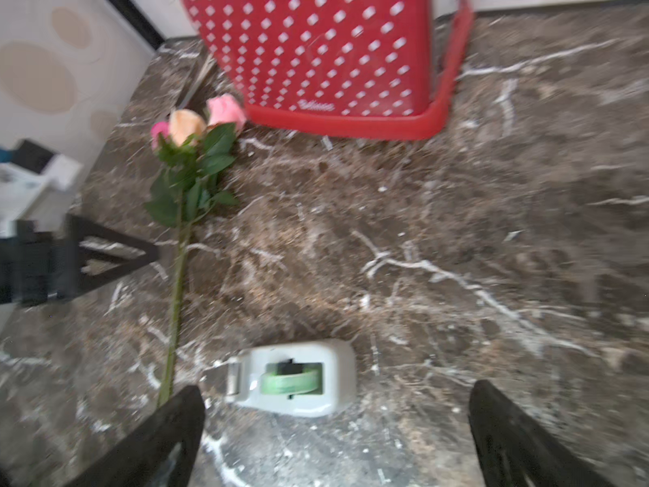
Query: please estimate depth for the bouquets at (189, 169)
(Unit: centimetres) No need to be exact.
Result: The camera is 39 centimetres from the bouquets at (189, 169).
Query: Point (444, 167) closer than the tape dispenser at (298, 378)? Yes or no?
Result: No.
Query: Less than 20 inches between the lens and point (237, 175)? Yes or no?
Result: Yes.
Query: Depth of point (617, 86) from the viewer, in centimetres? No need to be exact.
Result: Roughly 26 centimetres.
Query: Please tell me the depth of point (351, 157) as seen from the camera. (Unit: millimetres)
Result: Around 341 millimetres.
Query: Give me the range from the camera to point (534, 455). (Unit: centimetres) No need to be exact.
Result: The camera is 6 centimetres from point (534, 455).
